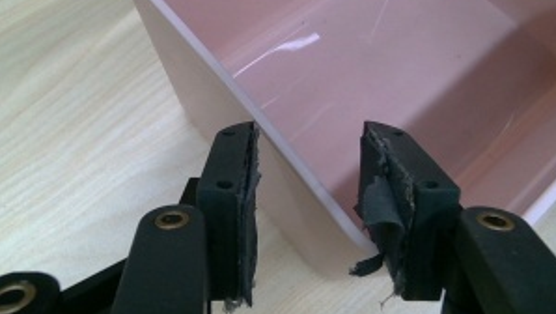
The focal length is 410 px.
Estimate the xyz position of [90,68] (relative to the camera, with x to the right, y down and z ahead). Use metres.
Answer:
(-0.118, -0.056, 0.250)

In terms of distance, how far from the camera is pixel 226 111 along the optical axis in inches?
4.73

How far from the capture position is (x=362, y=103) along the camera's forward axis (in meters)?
0.236

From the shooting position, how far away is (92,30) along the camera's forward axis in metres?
0.259

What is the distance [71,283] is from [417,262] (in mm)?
191

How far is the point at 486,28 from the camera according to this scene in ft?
0.845

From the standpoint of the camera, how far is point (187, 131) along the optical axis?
0.237 metres

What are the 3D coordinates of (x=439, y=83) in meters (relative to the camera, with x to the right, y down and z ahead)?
(0.098, -0.045, 0.243)

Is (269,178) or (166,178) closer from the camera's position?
(269,178)

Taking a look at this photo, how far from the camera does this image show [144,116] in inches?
9.44

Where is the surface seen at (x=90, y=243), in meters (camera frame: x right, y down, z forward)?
(-0.099, 0.046, 0.215)

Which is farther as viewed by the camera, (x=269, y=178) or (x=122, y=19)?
(x=122, y=19)

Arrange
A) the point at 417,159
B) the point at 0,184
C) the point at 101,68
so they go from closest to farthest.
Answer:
the point at 417,159
the point at 0,184
the point at 101,68

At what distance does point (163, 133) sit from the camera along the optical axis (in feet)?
0.776

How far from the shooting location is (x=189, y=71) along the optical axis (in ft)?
0.433

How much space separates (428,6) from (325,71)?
8.6 centimetres

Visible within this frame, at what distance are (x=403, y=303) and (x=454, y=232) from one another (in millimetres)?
151

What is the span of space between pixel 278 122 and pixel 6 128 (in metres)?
0.161

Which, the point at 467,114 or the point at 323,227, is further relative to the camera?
the point at 467,114

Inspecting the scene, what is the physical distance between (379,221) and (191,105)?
0.140 metres

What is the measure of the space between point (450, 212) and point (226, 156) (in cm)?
4.5

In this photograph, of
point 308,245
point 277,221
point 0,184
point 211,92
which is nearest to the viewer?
point 211,92

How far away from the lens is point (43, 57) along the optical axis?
0.252 metres
